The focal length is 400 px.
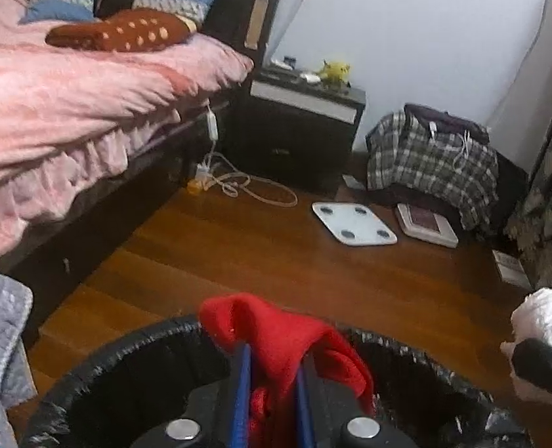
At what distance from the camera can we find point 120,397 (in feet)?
0.814

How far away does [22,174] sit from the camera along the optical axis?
680 millimetres

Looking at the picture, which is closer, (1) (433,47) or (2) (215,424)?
(2) (215,424)

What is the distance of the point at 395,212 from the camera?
5.984 feet

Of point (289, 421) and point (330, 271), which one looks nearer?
point (289, 421)

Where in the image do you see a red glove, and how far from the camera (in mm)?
(278, 346), 113 mm

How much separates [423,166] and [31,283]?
161.9 centimetres

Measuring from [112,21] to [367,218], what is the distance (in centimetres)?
134.5

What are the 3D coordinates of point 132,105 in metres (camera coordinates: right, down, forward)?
(-0.375, -0.316, 0.986)

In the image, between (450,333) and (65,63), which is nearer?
(65,63)

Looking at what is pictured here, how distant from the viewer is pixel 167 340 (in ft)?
0.940

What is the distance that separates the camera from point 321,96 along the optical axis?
1.610m

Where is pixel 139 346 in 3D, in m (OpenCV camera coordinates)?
(-0.098, 0.088, 0.269)

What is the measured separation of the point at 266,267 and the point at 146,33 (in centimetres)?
100.8

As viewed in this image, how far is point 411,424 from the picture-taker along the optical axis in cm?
31.2

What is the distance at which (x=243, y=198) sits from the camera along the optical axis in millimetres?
1639

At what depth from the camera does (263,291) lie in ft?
3.825

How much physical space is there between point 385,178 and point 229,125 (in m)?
0.742
